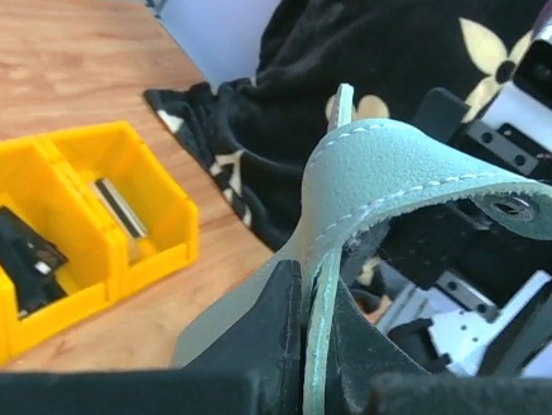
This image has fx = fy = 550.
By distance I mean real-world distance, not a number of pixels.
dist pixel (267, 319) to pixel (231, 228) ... 676 millimeters.
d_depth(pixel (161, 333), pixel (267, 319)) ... 495 millimeters.
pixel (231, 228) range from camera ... 775 millimeters.
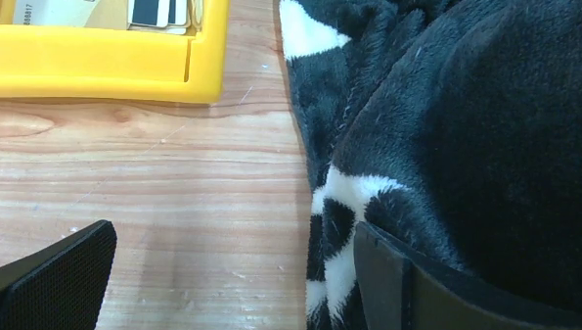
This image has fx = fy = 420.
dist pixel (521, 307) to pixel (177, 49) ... 151 millimeters.
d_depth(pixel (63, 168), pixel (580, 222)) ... 85 millimeters.
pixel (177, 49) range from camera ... 175 millimeters.
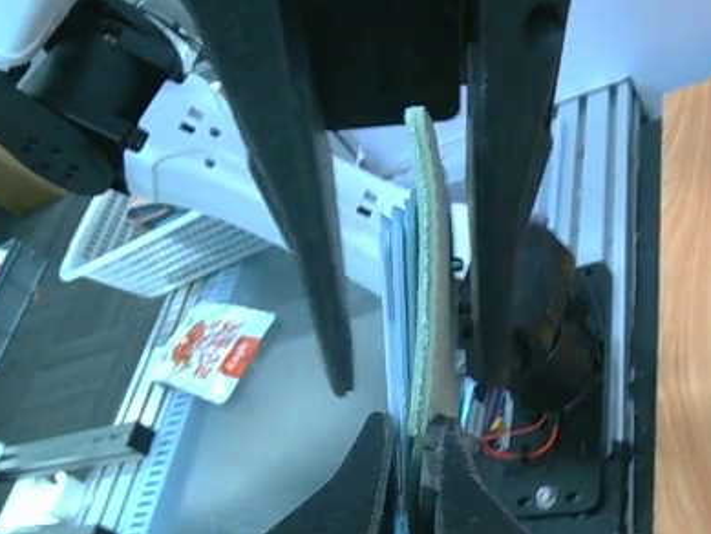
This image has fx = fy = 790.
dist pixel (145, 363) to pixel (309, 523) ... 873 millimeters.
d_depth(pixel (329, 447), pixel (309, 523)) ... 567 millimeters.
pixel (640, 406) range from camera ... 503 millimeters.
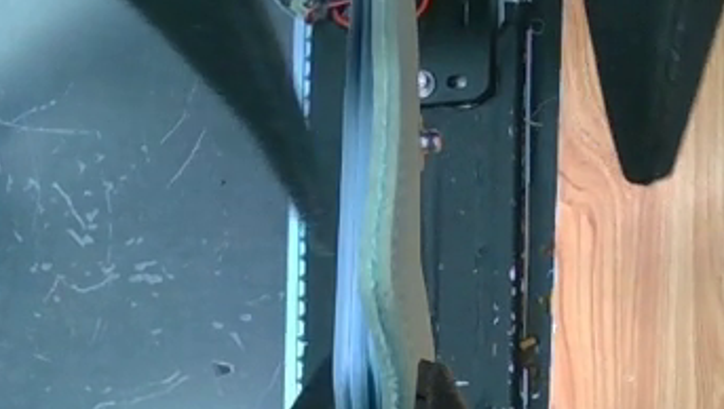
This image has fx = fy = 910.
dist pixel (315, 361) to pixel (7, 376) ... 235 millimeters.
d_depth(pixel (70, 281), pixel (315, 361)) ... 97 millimeters.
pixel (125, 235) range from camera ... 553 millimeters.
